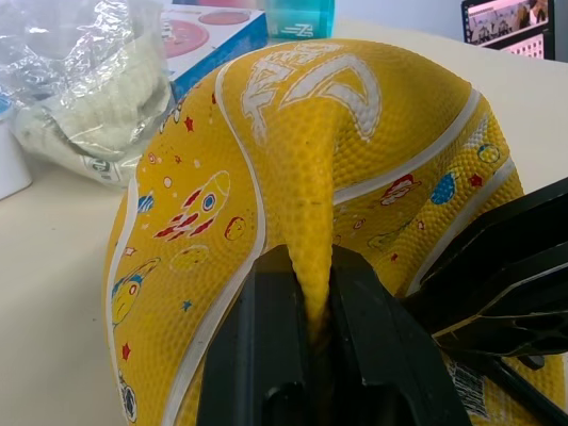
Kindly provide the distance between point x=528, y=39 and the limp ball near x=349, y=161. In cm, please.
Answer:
99.7
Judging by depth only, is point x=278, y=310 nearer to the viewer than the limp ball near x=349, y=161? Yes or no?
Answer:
yes
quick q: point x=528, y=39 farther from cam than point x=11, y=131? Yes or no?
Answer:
yes
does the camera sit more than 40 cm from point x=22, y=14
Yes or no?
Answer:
no
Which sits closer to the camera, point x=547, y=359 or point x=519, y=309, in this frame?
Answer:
point x=519, y=309
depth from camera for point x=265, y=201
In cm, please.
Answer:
10.3
